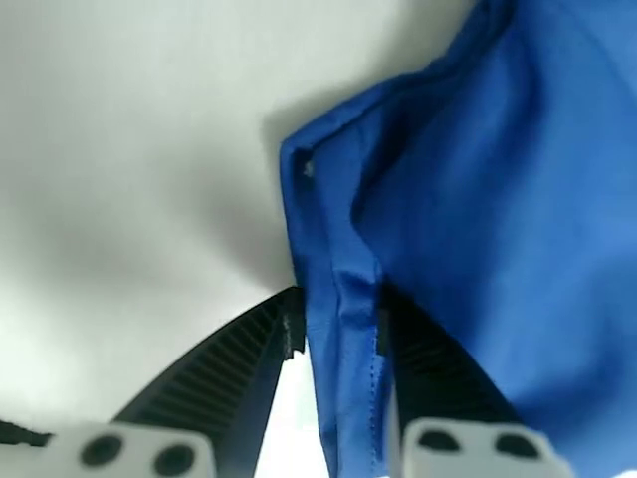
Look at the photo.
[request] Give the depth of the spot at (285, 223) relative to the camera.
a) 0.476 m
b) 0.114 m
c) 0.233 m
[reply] b
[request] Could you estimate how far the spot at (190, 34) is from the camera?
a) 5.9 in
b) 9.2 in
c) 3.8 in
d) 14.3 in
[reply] c
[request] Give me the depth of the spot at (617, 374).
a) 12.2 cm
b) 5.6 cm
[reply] a
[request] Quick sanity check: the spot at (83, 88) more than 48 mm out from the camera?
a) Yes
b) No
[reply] a
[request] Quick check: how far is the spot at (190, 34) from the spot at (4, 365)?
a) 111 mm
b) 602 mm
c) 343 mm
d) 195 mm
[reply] a
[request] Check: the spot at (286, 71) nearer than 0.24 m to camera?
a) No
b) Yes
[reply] b
